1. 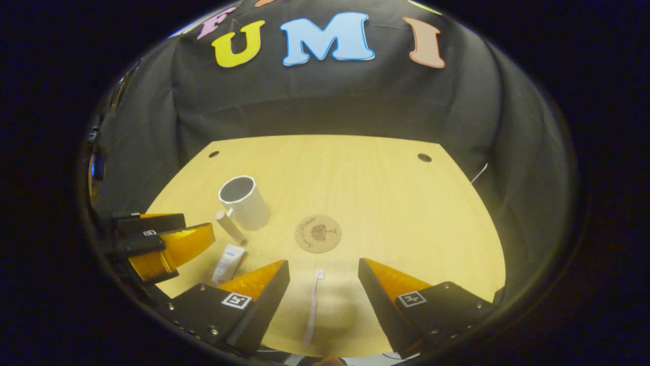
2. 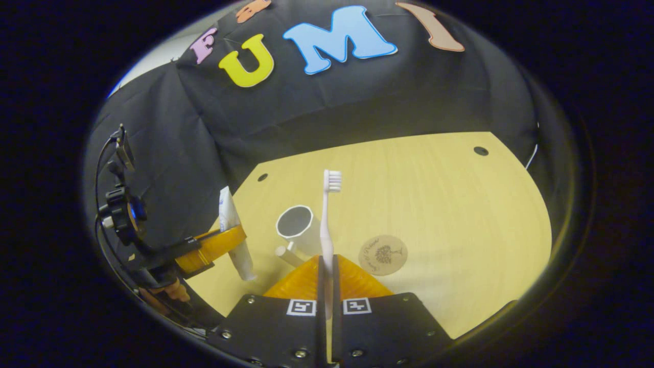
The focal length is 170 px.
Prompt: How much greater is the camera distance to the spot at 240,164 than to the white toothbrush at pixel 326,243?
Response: About 850 mm

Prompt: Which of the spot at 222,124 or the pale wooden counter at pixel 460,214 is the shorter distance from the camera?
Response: The pale wooden counter at pixel 460,214

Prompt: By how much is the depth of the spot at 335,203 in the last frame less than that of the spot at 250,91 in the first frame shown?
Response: 136 mm

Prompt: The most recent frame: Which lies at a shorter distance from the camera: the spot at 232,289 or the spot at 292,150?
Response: The spot at 232,289

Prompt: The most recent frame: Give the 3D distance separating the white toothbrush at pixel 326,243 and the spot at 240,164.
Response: About 1060 mm

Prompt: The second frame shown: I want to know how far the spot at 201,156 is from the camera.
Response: About 777 mm

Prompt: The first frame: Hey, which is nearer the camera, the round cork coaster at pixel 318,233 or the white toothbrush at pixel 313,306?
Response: The white toothbrush

